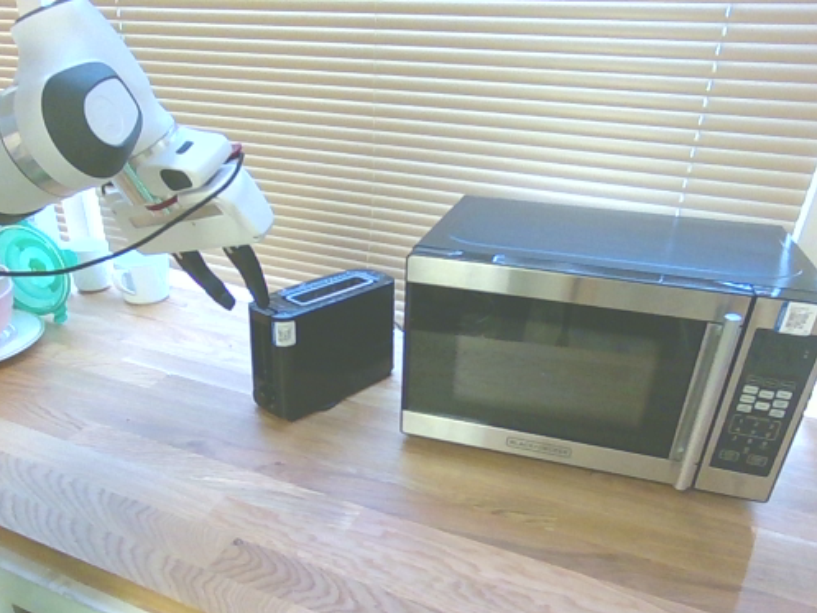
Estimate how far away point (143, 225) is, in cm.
72.2
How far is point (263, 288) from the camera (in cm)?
74.8
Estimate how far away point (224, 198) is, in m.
0.63
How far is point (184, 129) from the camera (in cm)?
64.7
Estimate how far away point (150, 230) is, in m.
0.72
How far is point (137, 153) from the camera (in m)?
0.61
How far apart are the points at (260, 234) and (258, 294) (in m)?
0.10
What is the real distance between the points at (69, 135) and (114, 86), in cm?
6.6
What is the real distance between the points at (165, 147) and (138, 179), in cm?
4.1
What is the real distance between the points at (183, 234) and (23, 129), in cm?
21.1
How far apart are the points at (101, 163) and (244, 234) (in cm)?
16.3
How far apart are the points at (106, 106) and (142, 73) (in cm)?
9.5
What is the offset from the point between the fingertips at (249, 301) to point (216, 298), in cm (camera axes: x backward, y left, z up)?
-0.1, 4.0, 0.4
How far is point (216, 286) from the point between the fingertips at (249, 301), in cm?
4.3
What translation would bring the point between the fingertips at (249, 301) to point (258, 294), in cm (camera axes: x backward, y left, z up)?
3.9, -1.9, 0.2
